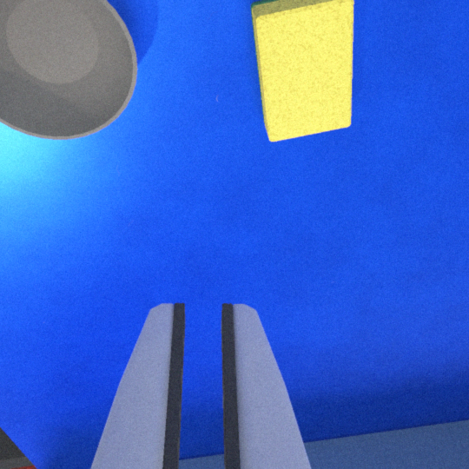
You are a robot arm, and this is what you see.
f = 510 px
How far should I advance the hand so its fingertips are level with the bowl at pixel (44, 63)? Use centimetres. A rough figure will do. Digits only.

30

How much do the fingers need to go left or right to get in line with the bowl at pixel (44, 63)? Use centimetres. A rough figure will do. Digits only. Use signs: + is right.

-12

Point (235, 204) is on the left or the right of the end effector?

right

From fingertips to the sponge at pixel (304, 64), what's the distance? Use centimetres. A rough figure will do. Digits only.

31

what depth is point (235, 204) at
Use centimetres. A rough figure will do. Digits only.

49

